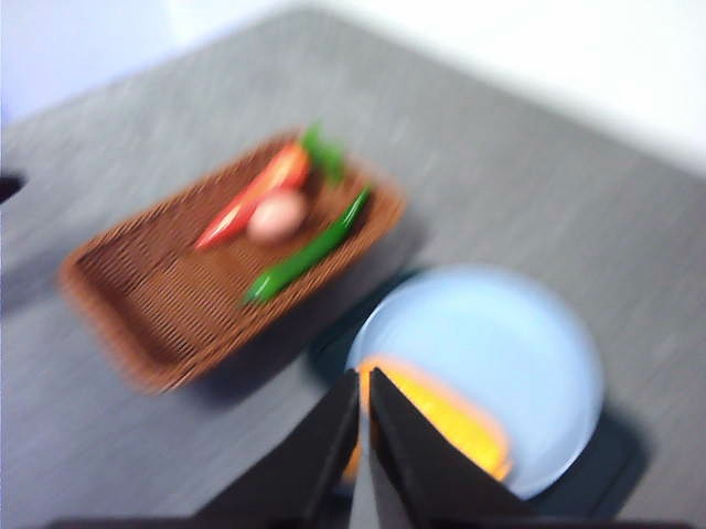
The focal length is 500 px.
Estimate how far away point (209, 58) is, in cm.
83.6
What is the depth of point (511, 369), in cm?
43.6
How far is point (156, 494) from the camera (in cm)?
37.9
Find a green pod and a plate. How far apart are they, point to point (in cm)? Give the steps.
Green pod: at (280, 274), depth ≈ 45.8 cm
Plate: at (483, 330), depth ≈ 46.1 cm
Gap across the image ≈ 19.5 cm
Depth gap = 46.1 − 45.8 = 0.3 cm
Distance = √(gap across the image² + depth gap²) = √(19.5² + 0.3²) = 19.5 cm
